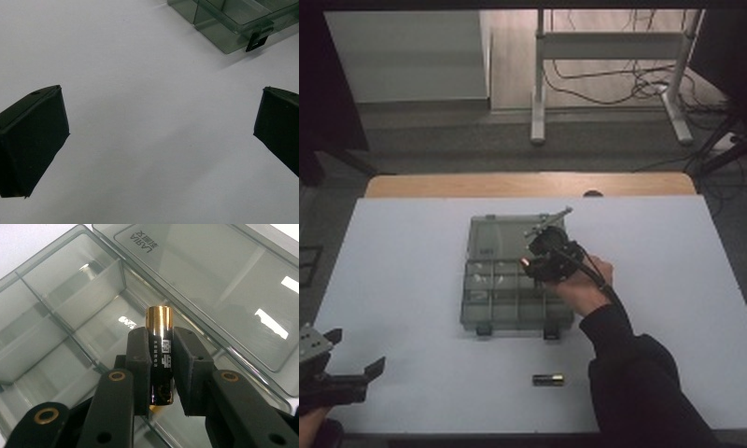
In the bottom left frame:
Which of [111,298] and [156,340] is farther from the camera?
[111,298]

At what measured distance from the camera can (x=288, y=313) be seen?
17.6 centimetres

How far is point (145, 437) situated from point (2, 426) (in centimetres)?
9.1

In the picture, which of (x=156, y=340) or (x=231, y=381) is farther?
(x=156, y=340)

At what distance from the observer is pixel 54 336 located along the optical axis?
155 mm

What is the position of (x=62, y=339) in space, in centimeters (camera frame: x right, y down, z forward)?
(-7.2, 0.3, 16.6)

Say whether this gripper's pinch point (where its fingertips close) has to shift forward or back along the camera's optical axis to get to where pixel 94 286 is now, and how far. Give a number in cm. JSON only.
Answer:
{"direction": "forward", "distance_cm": 3.6}

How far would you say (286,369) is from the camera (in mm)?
161

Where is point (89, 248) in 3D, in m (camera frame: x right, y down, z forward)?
(-0.055, -0.081, 0.184)

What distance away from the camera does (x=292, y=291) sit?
182mm

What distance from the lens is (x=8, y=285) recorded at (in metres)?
0.15

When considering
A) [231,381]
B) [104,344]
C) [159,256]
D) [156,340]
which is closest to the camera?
[231,381]

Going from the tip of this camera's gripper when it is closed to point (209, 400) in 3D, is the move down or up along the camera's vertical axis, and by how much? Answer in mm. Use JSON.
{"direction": "down", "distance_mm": 16}

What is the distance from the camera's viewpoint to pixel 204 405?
0.252 feet

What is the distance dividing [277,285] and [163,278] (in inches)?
3.96

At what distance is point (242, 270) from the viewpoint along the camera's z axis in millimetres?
190

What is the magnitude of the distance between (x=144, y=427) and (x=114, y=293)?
11.1 centimetres

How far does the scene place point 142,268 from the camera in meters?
0.15

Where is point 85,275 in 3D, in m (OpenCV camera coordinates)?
(-0.061, -0.057, 0.191)

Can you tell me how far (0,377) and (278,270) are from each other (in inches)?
9.77

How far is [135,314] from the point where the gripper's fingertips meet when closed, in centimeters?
7.2

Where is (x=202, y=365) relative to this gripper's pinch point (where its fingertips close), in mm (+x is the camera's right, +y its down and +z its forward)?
(15, 4, -38)

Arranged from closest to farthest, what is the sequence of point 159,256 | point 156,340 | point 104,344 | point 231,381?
1. point 231,381
2. point 156,340
3. point 104,344
4. point 159,256

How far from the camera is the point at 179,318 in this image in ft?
0.58

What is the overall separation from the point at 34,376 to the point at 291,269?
24.3 centimetres
